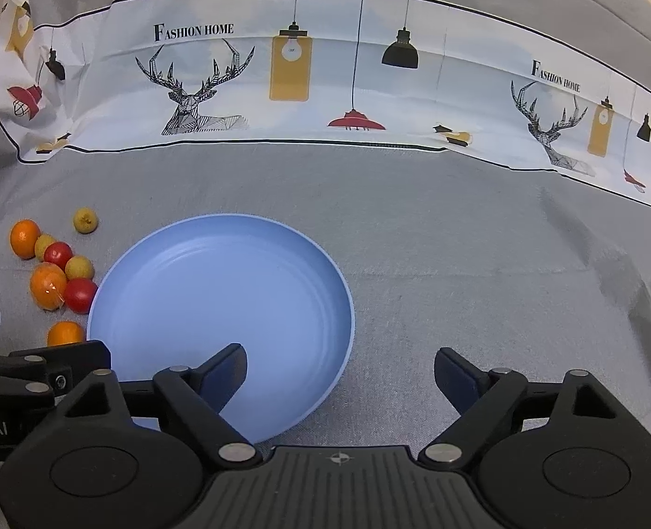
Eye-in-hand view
camera to the point at <263, 308> distance pls
Give it in centimetres. -> Roughly 26.8 centimeters
Is the point at <270, 260> farther from the camera than the point at <307, 153>, or is it the other way around? -> The point at <307, 153>
What's the length of the vector from the point at <307, 153> to the point at <270, 260> (centimetres)? -> Roughly 18.3 centimeters
i need the depth for the point at <391, 321>
Give it in centimetres. -> Roughly 27.5 centimeters
